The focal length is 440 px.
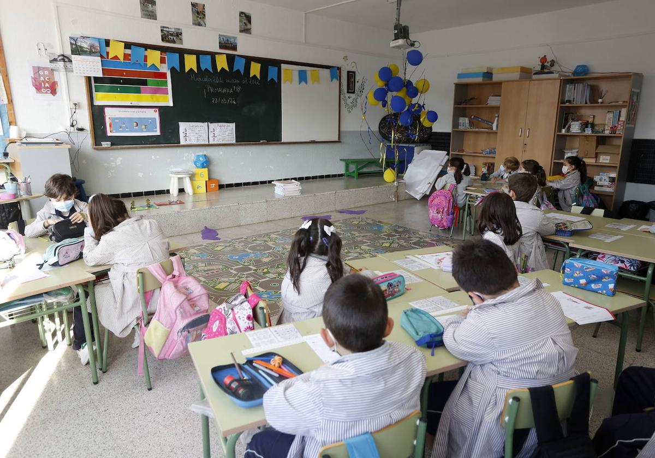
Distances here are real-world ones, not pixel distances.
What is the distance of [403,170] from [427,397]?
24.0 feet

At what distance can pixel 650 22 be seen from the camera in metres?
6.11

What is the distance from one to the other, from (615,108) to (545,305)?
6300 mm

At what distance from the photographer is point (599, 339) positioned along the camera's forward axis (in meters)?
3.07

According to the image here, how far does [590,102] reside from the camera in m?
6.55

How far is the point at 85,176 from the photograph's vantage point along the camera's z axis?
557cm

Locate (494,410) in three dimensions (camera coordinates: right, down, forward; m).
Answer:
(0.57, 0.62, 1.50)

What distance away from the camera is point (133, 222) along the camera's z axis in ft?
8.41

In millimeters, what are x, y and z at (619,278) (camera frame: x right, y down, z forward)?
(2148, 367, 3260)

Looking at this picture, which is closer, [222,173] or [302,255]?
[302,255]

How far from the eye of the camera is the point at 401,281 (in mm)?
2188

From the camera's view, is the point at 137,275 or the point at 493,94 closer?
the point at 137,275

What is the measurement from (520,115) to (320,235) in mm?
6179

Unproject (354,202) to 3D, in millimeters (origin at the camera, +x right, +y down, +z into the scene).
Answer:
(445, -445, 7301)

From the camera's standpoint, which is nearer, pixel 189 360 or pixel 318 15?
pixel 189 360

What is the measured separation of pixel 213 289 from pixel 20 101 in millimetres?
3314

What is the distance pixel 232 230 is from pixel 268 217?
0.69 metres

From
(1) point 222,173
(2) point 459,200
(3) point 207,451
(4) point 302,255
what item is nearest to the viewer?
(3) point 207,451

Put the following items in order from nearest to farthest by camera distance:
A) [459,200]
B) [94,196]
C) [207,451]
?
1. [207,451]
2. [94,196]
3. [459,200]

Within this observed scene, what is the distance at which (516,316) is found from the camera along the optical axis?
1.45m

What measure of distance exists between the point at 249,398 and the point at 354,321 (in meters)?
0.40

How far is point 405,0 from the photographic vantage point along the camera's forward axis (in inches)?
251

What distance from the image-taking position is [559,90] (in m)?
6.64
